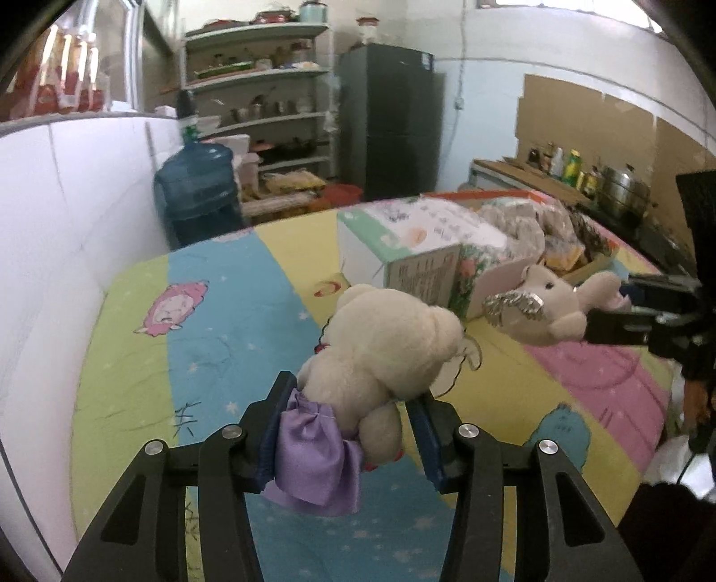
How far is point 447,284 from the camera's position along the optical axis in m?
0.207

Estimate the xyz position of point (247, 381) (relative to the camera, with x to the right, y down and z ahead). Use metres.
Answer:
(-0.074, 0.052, 0.178)

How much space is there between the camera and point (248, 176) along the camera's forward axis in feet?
3.849

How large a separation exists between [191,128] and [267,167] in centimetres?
113.5

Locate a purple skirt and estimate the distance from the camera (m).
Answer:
(317, 459), 0.077 m

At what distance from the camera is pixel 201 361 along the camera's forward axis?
0.189m

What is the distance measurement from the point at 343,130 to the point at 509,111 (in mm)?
1269

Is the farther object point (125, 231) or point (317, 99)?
point (317, 99)

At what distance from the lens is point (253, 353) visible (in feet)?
0.646

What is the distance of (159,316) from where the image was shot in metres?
0.227

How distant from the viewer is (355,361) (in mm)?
97

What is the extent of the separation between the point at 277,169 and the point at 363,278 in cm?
190.1

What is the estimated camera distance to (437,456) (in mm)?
71

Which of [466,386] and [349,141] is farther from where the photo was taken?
[349,141]

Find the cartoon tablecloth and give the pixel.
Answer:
(224,331)

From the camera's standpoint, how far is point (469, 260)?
0.194 m

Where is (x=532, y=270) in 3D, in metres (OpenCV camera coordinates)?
(0.095, -0.019, 0.123)

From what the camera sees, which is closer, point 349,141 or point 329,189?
point 329,189

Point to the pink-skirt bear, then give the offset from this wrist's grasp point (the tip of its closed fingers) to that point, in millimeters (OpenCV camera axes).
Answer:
(546, 309), offset (89, -33, -26)

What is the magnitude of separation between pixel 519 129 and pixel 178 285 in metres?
1.945
